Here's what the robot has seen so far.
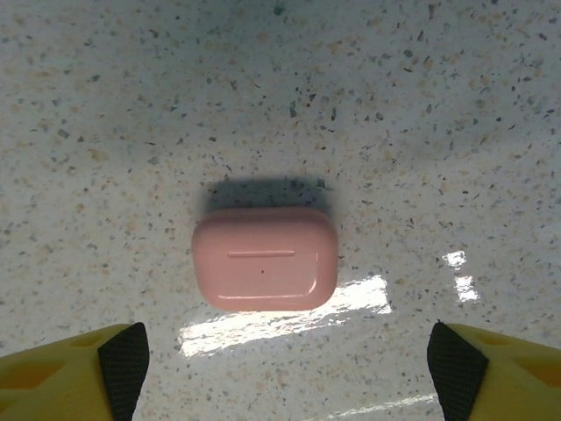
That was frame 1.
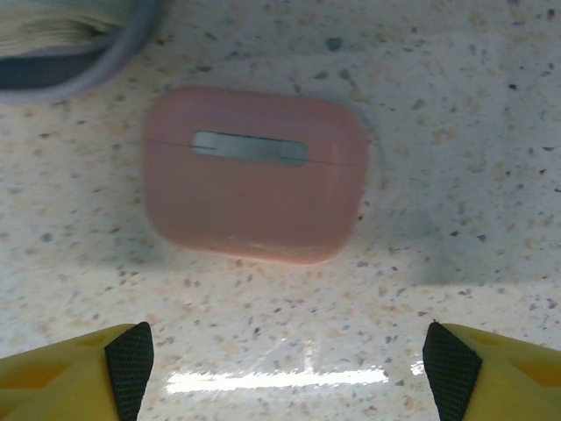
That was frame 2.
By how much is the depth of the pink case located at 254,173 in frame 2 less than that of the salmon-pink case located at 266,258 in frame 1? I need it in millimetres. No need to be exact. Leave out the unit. 34
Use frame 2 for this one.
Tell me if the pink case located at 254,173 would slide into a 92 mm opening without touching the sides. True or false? true
